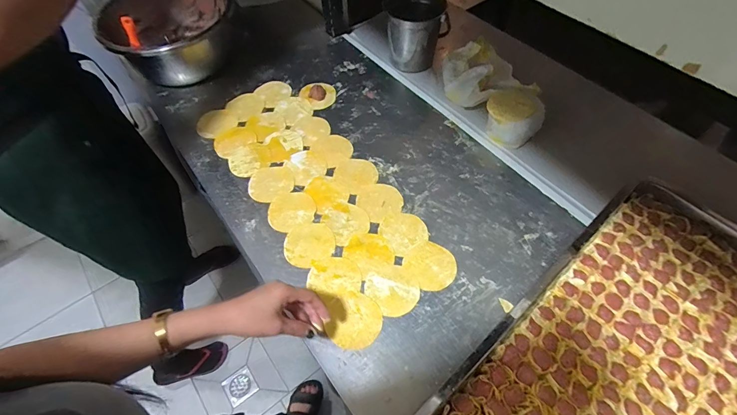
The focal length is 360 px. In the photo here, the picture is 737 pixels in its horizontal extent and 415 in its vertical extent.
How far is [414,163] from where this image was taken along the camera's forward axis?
2.257 feet

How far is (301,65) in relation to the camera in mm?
852

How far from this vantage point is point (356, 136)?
2.386 ft

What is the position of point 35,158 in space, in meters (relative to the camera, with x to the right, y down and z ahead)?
(-0.580, -0.085, 0.622)

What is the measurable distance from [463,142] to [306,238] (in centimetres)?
36.2

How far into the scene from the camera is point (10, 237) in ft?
4.764

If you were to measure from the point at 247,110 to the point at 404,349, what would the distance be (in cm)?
58.6

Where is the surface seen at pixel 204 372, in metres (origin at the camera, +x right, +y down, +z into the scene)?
(-0.572, 0.573, 1.242)

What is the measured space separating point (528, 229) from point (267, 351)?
1037mm

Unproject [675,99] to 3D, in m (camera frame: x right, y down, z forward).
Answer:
(1.773, -0.624, 2.056)

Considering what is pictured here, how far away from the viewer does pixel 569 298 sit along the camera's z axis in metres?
0.506

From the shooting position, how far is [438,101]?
78.8cm

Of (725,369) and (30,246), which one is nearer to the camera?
(725,369)

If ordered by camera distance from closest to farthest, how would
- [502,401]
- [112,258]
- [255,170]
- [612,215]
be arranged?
[502,401]
[612,215]
[255,170]
[112,258]

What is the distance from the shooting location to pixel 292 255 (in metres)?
0.592

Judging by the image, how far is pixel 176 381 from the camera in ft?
3.934

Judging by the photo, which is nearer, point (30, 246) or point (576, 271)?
point (576, 271)

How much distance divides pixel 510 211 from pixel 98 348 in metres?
0.603

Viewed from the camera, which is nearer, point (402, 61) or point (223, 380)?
point (402, 61)

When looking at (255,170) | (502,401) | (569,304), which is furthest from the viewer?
(255,170)

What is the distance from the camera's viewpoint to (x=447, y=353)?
504 millimetres

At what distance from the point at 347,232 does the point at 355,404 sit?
260 mm

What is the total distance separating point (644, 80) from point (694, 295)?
2073 mm
